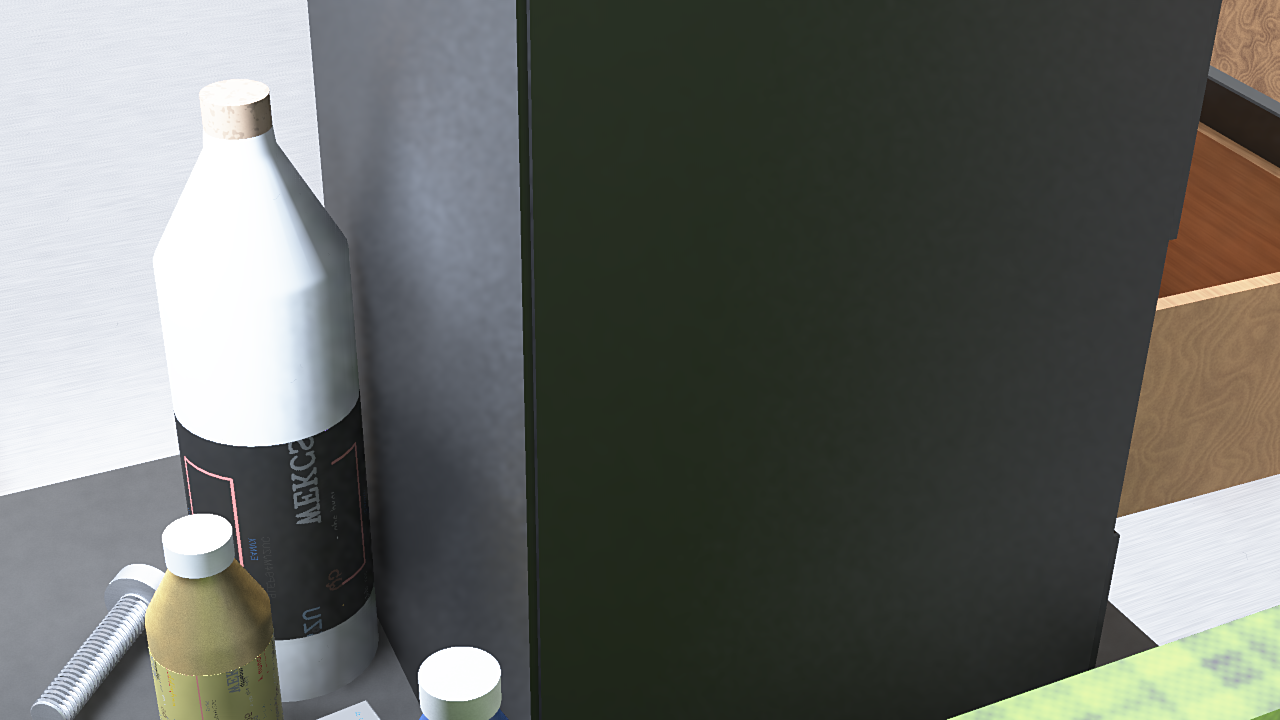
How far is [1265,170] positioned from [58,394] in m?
1.999

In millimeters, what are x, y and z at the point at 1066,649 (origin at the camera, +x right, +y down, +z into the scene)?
(195, 132, 818)

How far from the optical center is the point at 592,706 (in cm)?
71.3

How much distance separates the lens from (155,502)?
104.8 centimetres

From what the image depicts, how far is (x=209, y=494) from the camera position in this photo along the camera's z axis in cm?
84.6

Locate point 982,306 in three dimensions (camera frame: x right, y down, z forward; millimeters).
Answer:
(132, -21, 693)

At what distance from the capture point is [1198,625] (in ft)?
6.960

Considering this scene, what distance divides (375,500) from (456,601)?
13.7cm

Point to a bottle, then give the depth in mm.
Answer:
[211, 630], 786 mm

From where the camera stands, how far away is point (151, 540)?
1017 millimetres

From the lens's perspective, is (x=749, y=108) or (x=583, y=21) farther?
(x=749, y=108)

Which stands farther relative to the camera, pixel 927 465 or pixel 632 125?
pixel 927 465

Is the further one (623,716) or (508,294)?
(623,716)

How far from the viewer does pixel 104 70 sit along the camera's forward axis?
3544mm

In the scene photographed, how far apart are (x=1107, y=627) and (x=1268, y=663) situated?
695mm

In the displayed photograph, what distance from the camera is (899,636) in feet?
2.516

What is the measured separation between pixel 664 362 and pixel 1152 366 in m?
0.242

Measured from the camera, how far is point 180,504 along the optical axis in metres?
1.047
